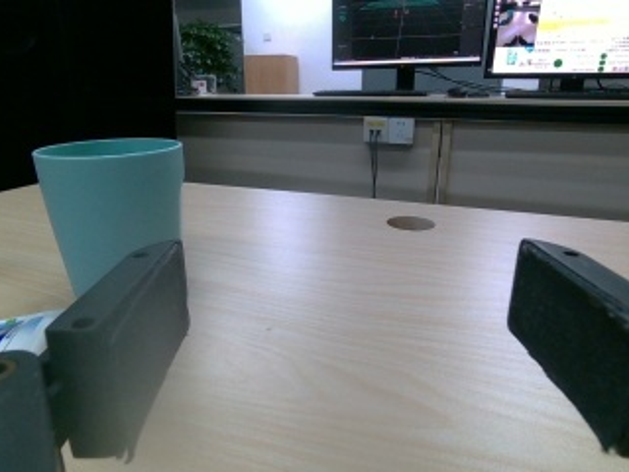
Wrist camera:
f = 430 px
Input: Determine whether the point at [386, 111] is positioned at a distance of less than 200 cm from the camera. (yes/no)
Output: yes
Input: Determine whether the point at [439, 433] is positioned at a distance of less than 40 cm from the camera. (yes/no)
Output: yes
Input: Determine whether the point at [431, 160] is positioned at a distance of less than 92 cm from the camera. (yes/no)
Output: no
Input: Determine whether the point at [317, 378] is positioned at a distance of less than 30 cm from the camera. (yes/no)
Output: yes
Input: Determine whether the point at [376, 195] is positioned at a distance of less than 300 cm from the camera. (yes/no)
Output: yes
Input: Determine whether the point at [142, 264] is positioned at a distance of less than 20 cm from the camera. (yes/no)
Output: yes
